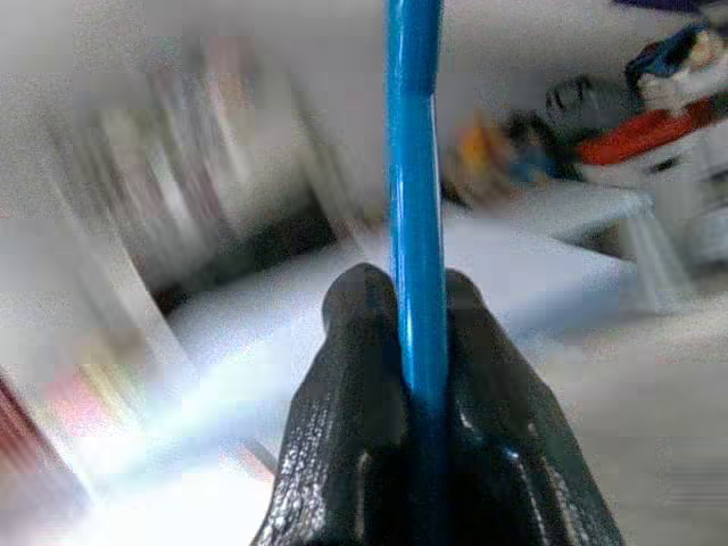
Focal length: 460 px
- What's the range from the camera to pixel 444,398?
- It's 6.3 cm away.
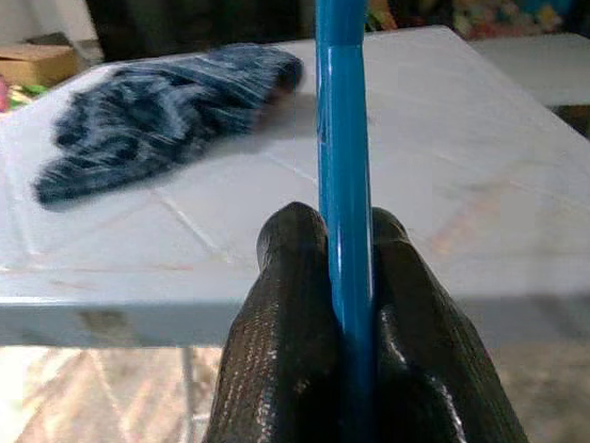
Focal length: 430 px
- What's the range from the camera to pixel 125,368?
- It's 114.5 cm away.
